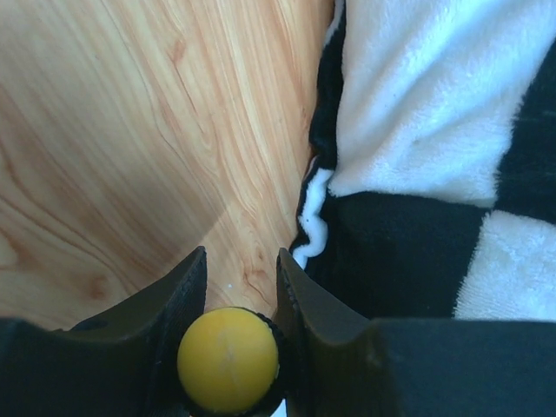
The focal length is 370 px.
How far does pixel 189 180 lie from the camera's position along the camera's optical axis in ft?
0.477

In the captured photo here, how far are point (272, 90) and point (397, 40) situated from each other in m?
0.058

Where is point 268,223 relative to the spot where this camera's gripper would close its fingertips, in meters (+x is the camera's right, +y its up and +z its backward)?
(0.009, 0.010, -0.063)

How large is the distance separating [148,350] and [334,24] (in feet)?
0.629

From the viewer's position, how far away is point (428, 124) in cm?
15.6

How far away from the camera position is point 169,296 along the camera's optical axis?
0.092 meters

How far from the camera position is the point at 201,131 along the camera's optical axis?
0.143 meters

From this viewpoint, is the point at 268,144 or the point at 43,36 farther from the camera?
the point at 268,144

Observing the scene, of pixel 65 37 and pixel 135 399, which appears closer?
pixel 135 399

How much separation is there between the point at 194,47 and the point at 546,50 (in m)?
0.118

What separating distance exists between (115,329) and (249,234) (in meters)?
0.131

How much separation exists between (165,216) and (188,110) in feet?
0.133

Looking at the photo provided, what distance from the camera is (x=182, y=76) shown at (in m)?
0.127

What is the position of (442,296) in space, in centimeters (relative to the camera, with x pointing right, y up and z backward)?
(7.1, -3.8, -16.6)

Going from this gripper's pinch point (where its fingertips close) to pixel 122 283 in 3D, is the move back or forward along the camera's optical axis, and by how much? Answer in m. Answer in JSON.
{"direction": "back", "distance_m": 0.018}

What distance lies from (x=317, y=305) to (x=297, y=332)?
0.81 inches

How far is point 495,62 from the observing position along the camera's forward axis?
0.136m

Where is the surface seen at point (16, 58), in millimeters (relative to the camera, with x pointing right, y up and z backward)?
(-61, 35, -82)

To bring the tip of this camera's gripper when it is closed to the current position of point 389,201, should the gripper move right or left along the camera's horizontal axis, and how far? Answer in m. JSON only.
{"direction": "right", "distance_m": 0.071}

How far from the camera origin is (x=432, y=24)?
146 millimetres

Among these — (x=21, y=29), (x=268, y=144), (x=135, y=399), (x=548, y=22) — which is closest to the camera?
(x=135, y=399)

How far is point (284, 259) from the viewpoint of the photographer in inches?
5.18

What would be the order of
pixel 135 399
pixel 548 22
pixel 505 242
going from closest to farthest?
pixel 135 399 → pixel 548 22 → pixel 505 242

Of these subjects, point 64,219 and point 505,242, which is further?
point 505,242

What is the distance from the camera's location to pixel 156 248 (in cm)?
14.0

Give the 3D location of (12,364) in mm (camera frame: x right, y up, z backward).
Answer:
(-24, -14, -31)

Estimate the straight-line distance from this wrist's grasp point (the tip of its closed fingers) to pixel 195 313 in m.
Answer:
0.043
